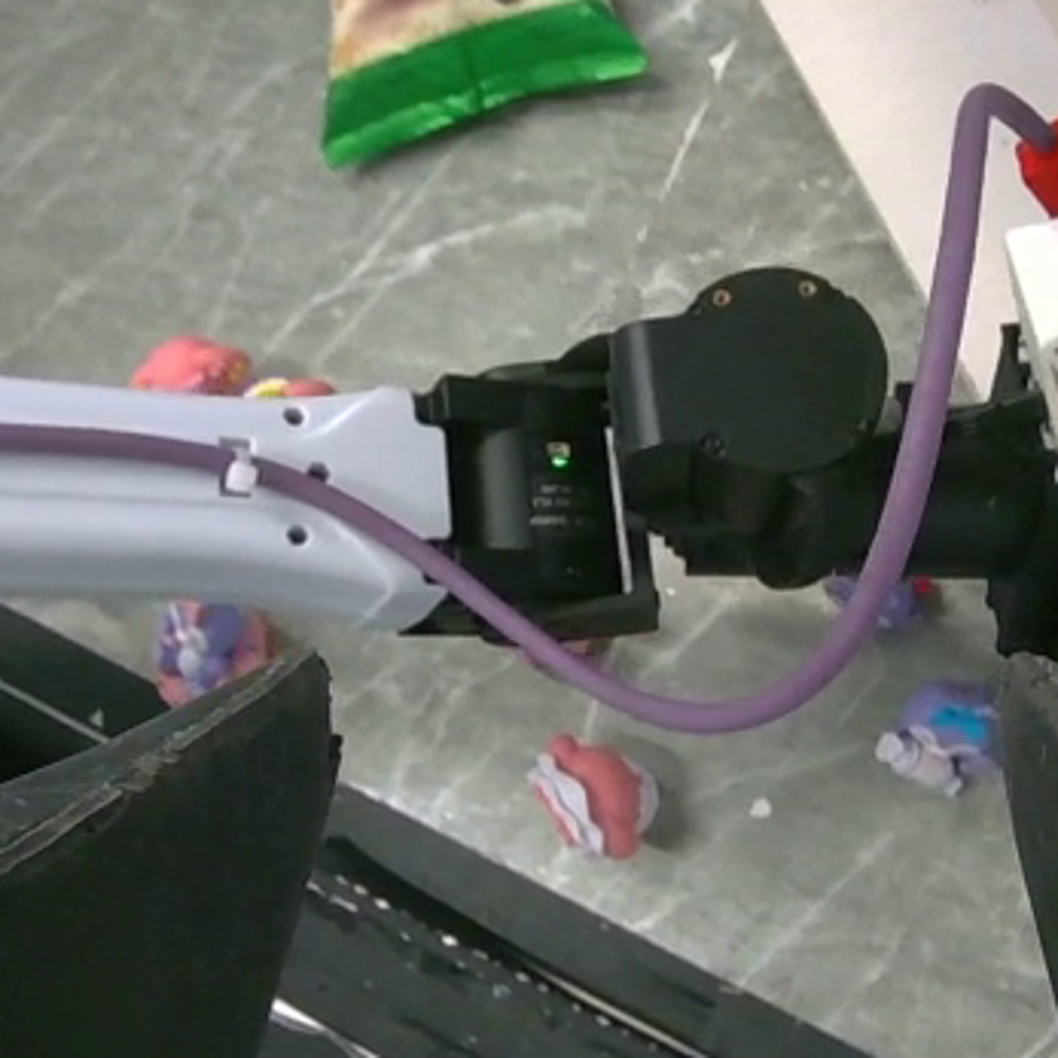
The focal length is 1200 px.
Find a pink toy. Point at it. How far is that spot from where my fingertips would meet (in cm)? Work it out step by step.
Where the fingertips would meet: pixel (662, 685), depth ≈ 14.9 cm
Pink toy: pixel (593, 788), depth ≈ 49.1 cm
Forward = object depth − fingertip depth = 49.1 − 14.9 = 34.2 cm
Right of the fingertips ≈ -4.1 cm
Down from the fingertips ≈ 8.5 cm
Total distance = √(forward² + right² + down²) = √(34.2² + (-4.1)² + 8.5²) = 35.5 cm
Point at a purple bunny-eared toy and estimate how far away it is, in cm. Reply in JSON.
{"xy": [943, 742], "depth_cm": 47.4}
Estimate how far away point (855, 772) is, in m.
0.52
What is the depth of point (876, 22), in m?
0.54
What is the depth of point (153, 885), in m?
0.10
